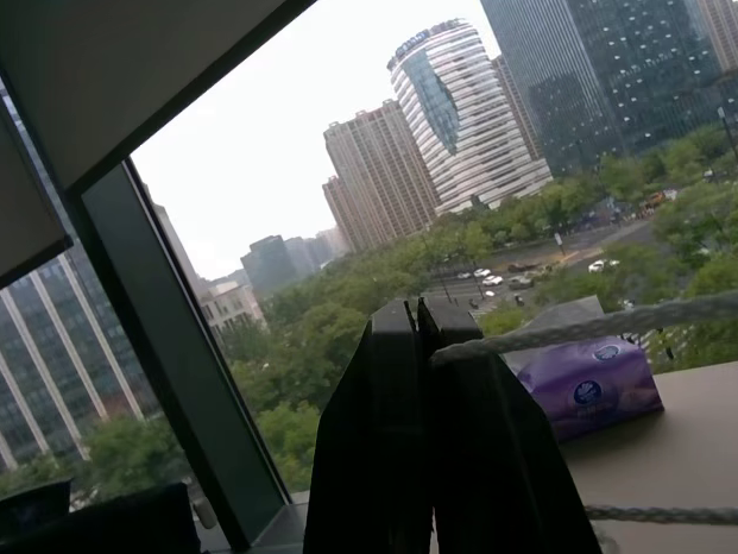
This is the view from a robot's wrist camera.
Of the two, the surface at (651, 392) and the surface at (423, 358), which one is farther back? the surface at (651, 392)
Quick one: depth of the surface at (96, 256)? about 967 millimetres
The surface at (172, 389) is how far from the camera? about 1015 millimetres
Give me the depth of the surface at (228, 381). about 1168 millimetres
Guess how far the surface at (191, 404) is from the lens. about 1043 millimetres
